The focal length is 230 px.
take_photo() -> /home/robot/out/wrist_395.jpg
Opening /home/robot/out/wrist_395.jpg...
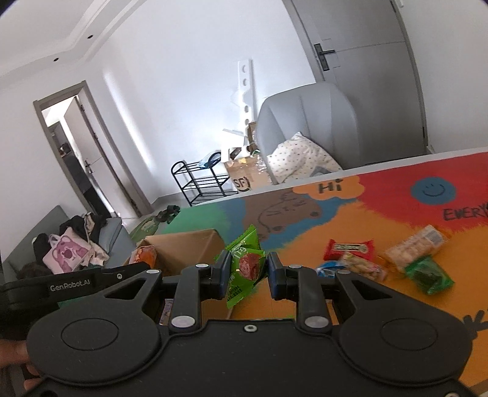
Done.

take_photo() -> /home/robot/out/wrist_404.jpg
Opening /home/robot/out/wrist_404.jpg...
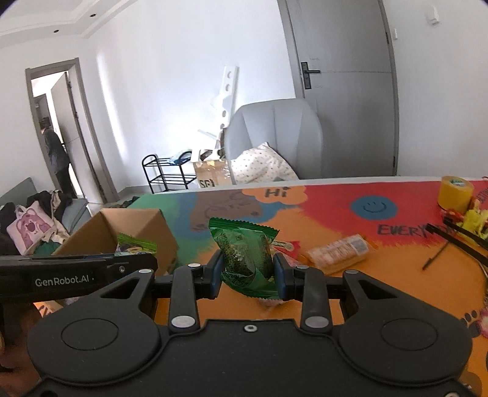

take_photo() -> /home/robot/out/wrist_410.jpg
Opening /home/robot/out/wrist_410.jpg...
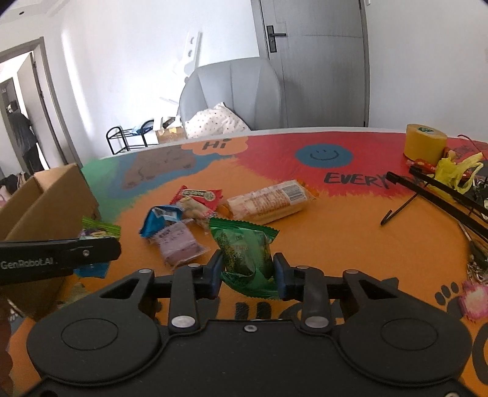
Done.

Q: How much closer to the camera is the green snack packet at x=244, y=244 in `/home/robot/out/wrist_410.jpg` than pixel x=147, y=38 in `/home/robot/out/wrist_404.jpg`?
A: 5.3 ft
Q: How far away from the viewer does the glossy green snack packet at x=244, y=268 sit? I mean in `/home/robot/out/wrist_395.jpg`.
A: 0.4 ft
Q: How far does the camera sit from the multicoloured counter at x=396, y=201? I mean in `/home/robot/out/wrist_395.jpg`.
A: 1.1 ft
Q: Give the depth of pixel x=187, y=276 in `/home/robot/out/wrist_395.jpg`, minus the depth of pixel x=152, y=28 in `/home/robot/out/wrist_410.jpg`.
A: -4.6 ft
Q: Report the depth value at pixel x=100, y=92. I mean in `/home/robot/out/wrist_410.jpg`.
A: 6.3 ft
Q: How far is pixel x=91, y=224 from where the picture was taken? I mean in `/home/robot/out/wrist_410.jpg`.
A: 0.6 ft
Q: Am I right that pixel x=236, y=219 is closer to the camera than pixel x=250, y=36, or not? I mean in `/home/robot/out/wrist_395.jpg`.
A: yes
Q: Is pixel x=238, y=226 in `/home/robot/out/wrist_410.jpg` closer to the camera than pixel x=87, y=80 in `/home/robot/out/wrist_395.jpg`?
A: yes
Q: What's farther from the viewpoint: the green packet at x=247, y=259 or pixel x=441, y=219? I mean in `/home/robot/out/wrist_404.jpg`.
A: pixel x=441, y=219
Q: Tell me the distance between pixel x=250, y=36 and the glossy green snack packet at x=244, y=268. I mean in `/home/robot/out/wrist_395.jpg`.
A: 6.6 ft
